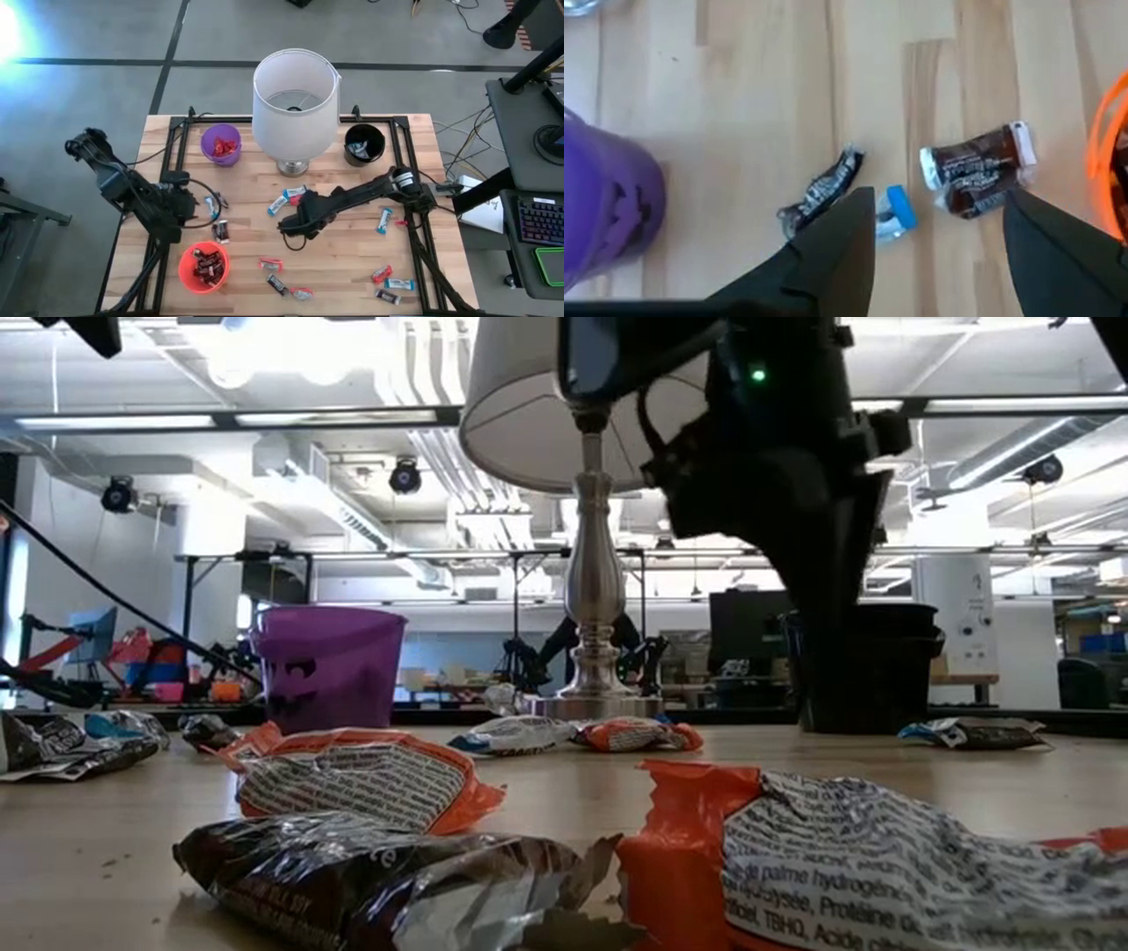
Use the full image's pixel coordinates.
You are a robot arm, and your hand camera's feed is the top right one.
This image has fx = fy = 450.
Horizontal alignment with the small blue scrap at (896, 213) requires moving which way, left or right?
Left
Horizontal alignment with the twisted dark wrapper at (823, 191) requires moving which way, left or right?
Left
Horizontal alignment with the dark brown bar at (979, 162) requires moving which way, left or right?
Right
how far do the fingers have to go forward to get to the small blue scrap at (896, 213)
7 inches
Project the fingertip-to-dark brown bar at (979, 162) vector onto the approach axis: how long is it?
8 inches
